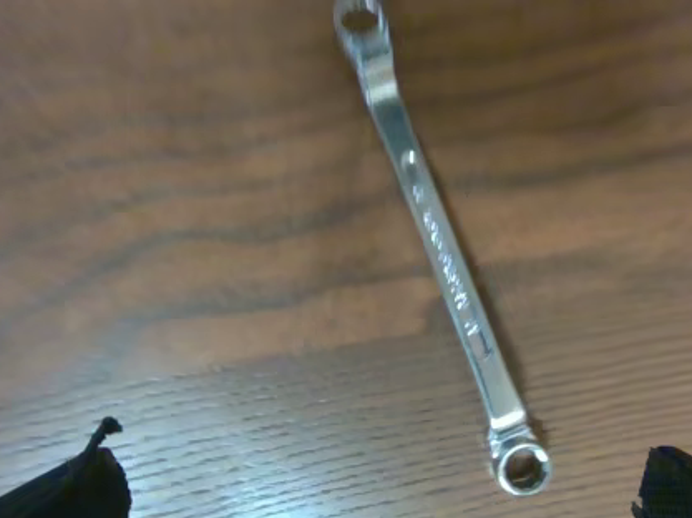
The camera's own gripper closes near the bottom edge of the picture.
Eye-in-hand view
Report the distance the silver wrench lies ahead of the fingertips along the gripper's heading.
0.069 metres
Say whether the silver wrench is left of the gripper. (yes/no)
no
